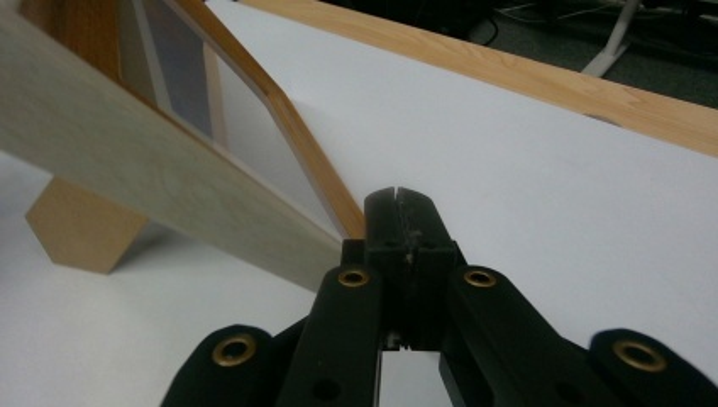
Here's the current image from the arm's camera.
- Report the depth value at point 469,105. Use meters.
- 0.328 m
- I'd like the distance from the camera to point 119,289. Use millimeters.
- 237 mm
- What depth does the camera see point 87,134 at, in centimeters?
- 6.4 cm
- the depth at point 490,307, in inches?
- 2.5 in
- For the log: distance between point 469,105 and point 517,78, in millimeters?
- 92 mm
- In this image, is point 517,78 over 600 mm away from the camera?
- no
